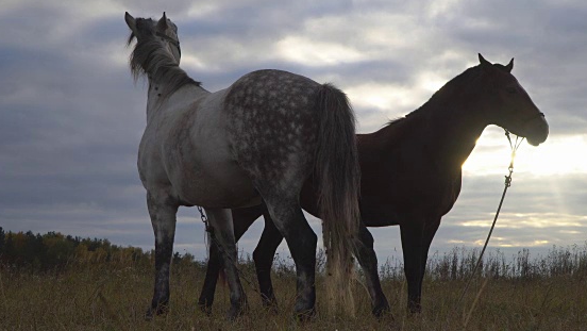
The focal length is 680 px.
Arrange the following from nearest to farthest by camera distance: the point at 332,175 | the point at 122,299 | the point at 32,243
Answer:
the point at 332,175 < the point at 122,299 < the point at 32,243

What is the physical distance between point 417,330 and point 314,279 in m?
0.85

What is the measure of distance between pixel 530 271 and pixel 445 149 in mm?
8415

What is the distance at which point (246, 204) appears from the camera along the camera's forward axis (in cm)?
599

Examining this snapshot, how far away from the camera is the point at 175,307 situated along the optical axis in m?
7.02

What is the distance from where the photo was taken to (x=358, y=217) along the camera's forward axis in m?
5.45

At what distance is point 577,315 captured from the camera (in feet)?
22.4

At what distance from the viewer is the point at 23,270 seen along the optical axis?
474 inches

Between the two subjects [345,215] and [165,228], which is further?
[165,228]

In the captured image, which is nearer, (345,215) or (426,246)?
(345,215)

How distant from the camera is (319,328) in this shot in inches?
194

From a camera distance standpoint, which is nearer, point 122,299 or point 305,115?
point 305,115

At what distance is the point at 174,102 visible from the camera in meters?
6.76

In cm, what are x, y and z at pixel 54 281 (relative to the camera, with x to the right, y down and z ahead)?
(-336, 163, 973)

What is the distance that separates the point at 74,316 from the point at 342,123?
3132 mm

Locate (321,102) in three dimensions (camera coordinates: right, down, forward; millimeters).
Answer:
(219, -488, 5321)

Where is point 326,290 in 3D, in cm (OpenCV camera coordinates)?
(27, 98, 541)

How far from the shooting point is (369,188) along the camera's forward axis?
6.62 m

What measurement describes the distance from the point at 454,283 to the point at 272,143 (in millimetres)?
6548

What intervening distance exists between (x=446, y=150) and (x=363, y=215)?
102cm

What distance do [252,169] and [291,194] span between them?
0.37 meters

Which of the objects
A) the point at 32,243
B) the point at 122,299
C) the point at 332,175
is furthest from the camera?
the point at 32,243

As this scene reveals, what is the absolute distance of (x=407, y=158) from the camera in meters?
6.53
